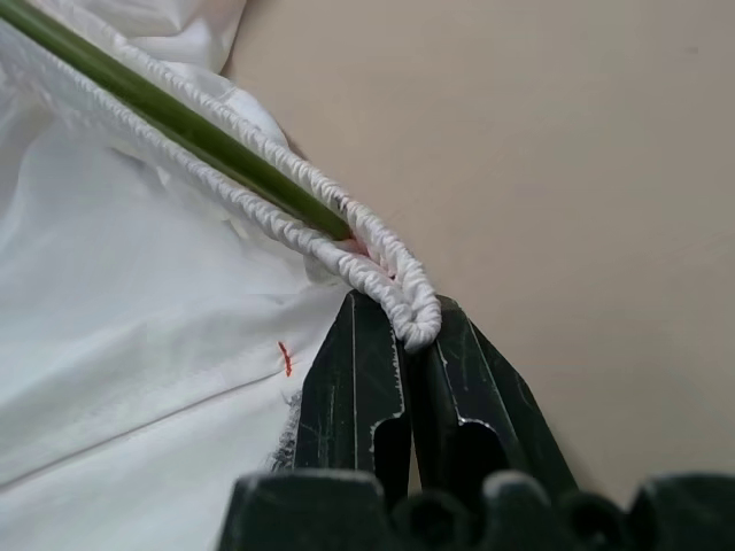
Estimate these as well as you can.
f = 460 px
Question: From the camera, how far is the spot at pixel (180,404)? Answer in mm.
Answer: 112 millimeters

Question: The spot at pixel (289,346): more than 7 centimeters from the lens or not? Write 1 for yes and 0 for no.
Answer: 1

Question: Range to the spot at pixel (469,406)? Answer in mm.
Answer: 61 millimeters

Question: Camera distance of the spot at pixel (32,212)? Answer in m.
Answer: 0.192 meters

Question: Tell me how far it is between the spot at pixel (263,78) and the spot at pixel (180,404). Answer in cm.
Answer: 17.6 centimeters

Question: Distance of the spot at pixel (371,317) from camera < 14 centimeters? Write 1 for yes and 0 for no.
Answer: 1

